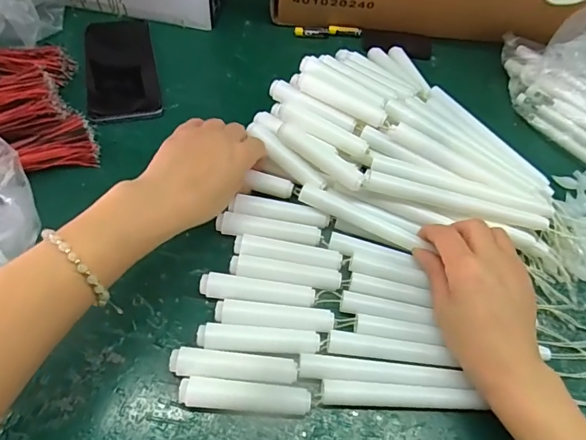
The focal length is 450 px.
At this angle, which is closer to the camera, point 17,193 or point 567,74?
point 17,193

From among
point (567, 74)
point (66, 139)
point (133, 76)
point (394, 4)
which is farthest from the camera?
point (133, 76)

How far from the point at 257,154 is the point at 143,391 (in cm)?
19.8

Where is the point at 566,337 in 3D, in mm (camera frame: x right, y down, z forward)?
(220, 95, 360)

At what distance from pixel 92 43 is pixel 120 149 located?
0.238m

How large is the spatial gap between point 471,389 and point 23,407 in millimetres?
310

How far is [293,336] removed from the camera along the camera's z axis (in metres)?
0.331

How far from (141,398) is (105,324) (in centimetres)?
6.4

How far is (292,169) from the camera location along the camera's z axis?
39.7 cm

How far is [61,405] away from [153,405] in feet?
0.204

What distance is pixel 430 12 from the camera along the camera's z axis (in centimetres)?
53.8

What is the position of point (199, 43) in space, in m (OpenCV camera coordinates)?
(-0.109, -0.206, 0.524)

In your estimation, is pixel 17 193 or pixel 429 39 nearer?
pixel 17 193

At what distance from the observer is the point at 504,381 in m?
0.295

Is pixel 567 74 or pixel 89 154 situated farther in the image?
pixel 567 74

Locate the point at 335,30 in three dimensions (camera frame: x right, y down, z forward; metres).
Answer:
(0.052, -0.233, 0.549)

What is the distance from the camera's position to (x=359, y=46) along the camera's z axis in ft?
1.793

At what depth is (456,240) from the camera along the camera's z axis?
0.336 metres

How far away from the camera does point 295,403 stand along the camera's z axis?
0.305m

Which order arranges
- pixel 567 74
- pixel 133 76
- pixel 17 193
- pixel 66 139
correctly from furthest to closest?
pixel 133 76
pixel 567 74
pixel 66 139
pixel 17 193

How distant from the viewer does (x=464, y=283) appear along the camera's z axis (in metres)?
0.312

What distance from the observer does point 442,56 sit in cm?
54.8

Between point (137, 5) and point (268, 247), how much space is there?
350mm
